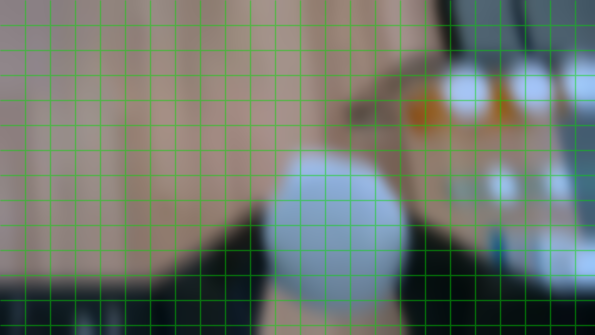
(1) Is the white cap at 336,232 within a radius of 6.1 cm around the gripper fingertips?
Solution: Yes.
